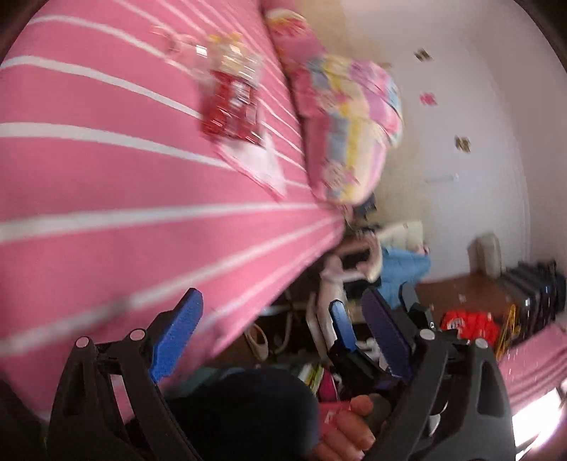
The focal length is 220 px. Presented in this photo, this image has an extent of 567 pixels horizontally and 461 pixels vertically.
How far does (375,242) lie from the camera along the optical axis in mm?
1041

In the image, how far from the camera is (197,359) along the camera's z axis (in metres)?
0.199

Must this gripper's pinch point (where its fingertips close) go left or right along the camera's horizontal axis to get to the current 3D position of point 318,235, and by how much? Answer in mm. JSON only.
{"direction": "right", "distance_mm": 121}

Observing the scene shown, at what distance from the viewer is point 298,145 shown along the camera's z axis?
2.286ft

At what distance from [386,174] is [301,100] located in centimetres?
131.3

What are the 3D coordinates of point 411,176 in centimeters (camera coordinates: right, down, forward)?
(112.7, -48.0, 162.9)

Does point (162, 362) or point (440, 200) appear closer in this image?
point (162, 362)

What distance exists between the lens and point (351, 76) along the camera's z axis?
0.605 meters

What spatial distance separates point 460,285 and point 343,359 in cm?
186.9

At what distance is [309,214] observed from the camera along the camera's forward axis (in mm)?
649

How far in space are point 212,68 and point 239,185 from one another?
0.686 feet

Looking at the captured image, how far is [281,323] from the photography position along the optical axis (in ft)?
4.338

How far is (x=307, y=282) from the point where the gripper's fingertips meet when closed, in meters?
1.183

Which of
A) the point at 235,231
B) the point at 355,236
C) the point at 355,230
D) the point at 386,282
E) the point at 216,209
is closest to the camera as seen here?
the point at 216,209

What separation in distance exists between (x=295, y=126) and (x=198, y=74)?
0.511 m

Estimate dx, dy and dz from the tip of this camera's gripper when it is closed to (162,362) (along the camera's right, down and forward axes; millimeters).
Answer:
(-46, 16, -67)

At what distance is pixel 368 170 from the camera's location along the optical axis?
0.714 metres

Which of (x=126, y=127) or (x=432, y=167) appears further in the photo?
(x=432, y=167)

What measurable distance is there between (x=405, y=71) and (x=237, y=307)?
94.16 inches

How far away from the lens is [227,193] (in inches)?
11.05

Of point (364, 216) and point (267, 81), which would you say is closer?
point (267, 81)

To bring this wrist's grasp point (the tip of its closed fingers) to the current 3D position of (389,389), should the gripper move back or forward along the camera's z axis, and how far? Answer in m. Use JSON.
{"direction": "forward", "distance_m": 0.024}

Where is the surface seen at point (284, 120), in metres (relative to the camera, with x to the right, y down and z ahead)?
(0.007, -0.334, 0.599)

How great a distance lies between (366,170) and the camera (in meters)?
0.709

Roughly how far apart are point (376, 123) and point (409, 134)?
128.5cm

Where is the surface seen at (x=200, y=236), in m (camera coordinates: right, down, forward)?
(-0.086, 0.006, 0.221)

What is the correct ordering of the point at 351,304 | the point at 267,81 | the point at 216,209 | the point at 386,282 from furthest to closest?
the point at 386,282 > the point at 351,304 > the point at 267,81 > the point at 216,209
